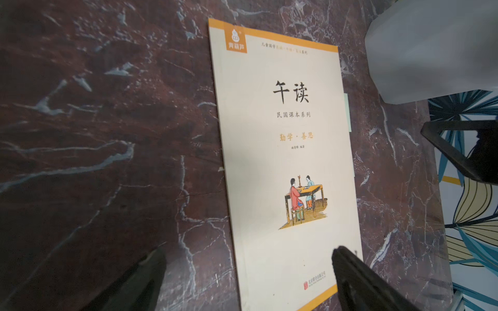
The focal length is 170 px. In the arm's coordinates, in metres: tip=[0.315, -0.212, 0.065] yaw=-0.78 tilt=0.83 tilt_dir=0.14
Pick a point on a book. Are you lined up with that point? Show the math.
Book: pixel (286, 144)
Spot straight below the gripper: (213, 232)
Gap right in the picture ≈ 0.075 m
Gap up in the picture ≈ 0.073 m
Picture right, in the arm's axes = (cos(yaw), sin(yaw)) = (cos(-0.78), sin(-0.78)) = (0.711, -0.703)
Picture up, in the arm's axes = (-sin(yaw), cos(yaw)) = (0.703, 0.711)
Move = gap right × picture right + gap up × picture up = 0.075 × (0.711, -0.703) + 0.073 × (0.703, 0.711) = (0.105, -0.001) m
Goal = tip + move = (0.315, -0.212) + (0.105, -0.001) = (0.420, -0.213) m
Distance to move = √(0.105² + (-0.001)²) = 0.105 m
Lined up (within 0.02 m)? 0.105 ≥ 0.02, so no
